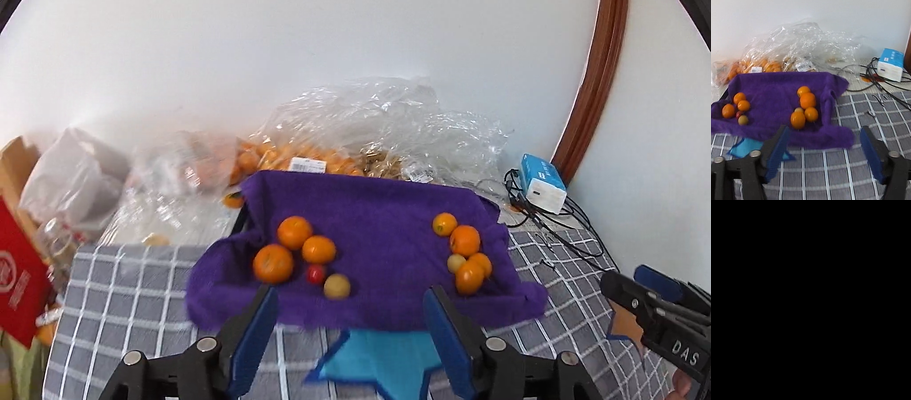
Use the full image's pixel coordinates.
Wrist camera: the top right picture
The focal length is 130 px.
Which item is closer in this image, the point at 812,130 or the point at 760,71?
the point at 812,130

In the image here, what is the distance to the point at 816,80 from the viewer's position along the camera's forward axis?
383 millimetres

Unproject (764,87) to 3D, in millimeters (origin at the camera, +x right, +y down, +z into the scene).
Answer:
(-150, -38, 406)

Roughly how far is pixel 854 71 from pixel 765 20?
37.2 centimetres

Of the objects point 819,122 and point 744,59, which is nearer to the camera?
point 819,122

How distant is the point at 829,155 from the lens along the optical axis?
245 millimetres

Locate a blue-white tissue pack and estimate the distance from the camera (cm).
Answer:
(890, 65), 35.6 cm

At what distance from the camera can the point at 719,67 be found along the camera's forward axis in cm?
42.7

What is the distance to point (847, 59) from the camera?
43.4 cm

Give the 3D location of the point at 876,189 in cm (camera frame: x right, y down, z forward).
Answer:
(11.0, 16.3, 17.6)

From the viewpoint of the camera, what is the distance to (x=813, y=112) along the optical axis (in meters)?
0.289

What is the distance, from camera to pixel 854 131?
0.900 ft

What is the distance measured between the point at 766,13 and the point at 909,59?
0.623 metres

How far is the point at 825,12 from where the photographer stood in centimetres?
38.8

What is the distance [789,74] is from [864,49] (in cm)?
31.9

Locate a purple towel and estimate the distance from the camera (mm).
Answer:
[775,93], 383 mm

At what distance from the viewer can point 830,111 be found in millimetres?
284
